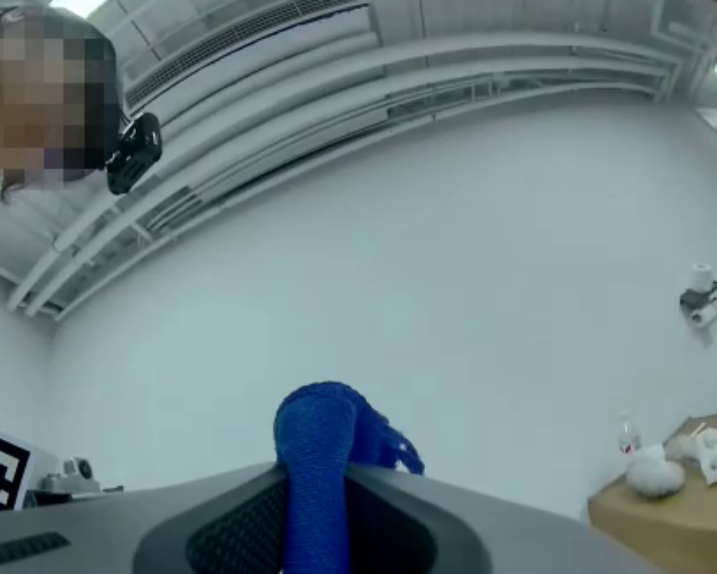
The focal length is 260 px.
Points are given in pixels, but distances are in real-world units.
straight-line distance the spot at column 325, row 150 to the spot at column 444, row 103	0.87m
viewer distance to the spot at column 400, row 316	1.01m
the spot at column 254, row 411 vs the spot at column 266, row 139 closest	the spot at column 254, row 411
depth diff the spot at column 444, row 103 - the spot at column 134, row 199	0.35m
the spot at column 400, row 316 / the spot at column 134, row 199 distance	1.66m
spatial distance the spot at column 185, row 235 to the spot at column 266, row 139	0.85m
the spot at column 185, row 235 camera distance	1.60m
depth to the spot at column 325, row 150	1.56m
